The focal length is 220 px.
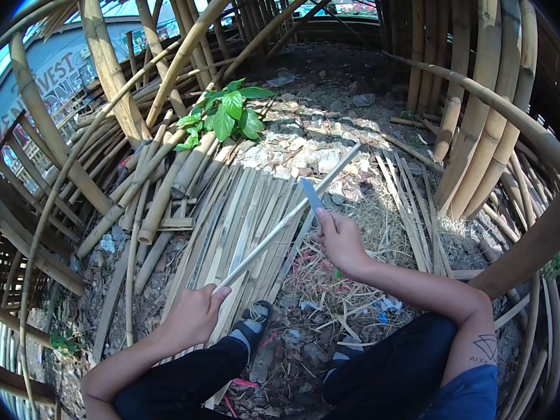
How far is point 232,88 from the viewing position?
1.001 m

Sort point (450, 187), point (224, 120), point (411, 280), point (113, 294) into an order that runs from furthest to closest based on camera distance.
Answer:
point (224, 120) → point (113, 294) → point (450, 187) → point (411, 280)

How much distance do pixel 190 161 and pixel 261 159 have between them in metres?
0.386

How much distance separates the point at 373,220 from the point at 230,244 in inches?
22.39

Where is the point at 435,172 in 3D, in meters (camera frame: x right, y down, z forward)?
(0.865, -0.213, 0.957)

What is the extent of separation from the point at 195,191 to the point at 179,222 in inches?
7.81

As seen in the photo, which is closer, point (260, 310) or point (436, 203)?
point (260, 310)

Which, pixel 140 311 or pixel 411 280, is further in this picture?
pixel 140 311

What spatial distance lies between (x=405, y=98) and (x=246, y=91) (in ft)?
3.941

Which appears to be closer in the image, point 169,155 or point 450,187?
point 450,187

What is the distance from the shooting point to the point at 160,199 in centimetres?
83.9

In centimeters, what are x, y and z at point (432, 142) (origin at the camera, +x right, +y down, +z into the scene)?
(93.1, -42.1, 102.9)

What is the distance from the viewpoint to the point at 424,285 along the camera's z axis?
25.2cm

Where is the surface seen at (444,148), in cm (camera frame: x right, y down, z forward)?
(94.2, -35.8, 93.3)

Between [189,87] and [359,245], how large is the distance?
189.7cm

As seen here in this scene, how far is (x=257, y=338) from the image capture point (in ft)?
1.876

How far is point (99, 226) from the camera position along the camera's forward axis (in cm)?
92.1

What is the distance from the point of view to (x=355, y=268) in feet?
1.003

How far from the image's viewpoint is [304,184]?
1.181 feet

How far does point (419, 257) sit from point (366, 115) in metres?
1.088

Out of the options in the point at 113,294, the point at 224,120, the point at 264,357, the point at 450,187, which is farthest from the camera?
the point at 224,120

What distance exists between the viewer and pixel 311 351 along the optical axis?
57.8cm

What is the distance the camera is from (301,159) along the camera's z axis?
1.103 m
